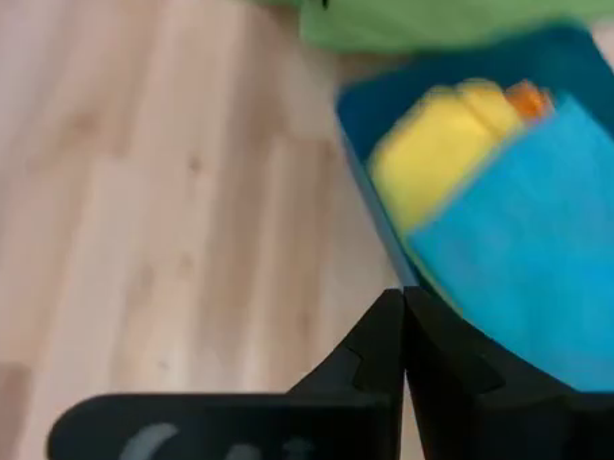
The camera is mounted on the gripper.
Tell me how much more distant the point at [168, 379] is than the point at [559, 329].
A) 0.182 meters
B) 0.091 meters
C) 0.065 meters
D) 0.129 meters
C) 0.065 meters
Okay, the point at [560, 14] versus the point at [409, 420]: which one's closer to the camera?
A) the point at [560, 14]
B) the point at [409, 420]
B) the point at [409, 420]
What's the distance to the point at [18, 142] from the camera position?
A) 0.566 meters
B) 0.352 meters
B) 0.352 meters
